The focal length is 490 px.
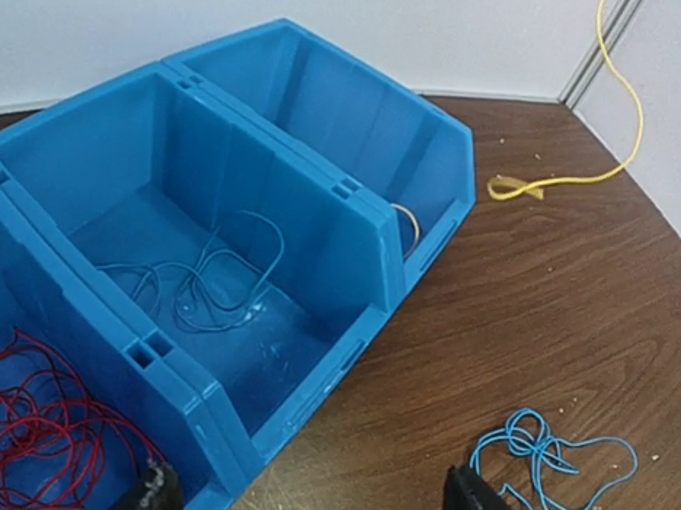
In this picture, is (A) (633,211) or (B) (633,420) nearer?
(B) (633,420)

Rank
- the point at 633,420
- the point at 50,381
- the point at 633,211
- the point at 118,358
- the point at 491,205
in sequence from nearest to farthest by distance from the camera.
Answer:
the point at 118,358
the point at 50,381
the point at 633,420
the point at 491,205
the point at 633,211

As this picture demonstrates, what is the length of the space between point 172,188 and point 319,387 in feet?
0.681

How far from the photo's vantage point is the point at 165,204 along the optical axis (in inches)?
15.01

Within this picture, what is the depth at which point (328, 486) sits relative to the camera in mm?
287

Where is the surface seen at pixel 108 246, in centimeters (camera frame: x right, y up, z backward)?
(-17.5, 0.6, -34.1)

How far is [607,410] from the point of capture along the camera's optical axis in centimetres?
39.3

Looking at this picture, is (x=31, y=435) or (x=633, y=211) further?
(x=633, y=211)

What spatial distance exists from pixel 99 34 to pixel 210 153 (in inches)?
9.03

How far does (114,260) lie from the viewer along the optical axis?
13.17 inches

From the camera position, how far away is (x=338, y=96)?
42.6 cm

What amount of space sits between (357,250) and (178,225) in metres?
0.159

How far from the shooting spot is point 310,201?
299mm

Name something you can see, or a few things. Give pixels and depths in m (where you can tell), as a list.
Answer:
- pale strand (415, 228)
- thin blue cable (200, 289)
- blue bin (309, 122): 0.460 m

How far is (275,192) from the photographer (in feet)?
1.023

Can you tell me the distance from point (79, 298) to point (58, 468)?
124mm

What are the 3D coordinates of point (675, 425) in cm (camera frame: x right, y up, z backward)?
(34.9, -17.7, -40.7)

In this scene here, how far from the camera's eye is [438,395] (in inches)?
13.92
